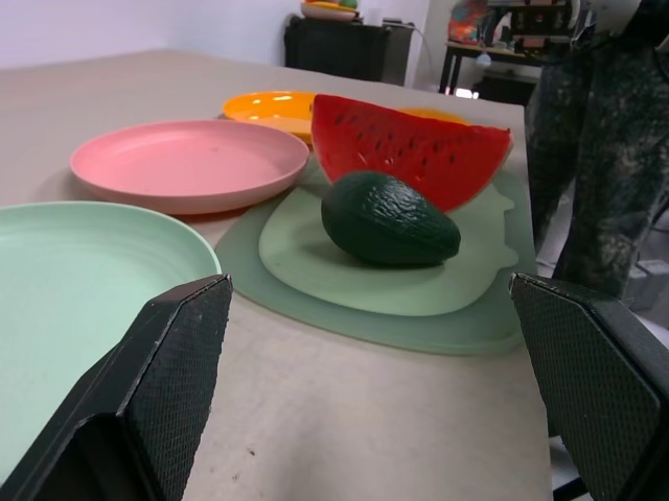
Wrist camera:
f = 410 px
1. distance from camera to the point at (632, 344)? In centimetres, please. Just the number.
6.4
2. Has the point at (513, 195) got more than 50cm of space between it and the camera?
No.
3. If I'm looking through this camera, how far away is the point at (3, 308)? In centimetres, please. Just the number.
19.8
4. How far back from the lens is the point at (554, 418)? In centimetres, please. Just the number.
8.1
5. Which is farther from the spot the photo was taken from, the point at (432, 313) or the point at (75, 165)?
point at (75, 165)
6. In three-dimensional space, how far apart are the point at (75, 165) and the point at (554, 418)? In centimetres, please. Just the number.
34.1
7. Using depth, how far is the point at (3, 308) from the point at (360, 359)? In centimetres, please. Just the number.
17.6
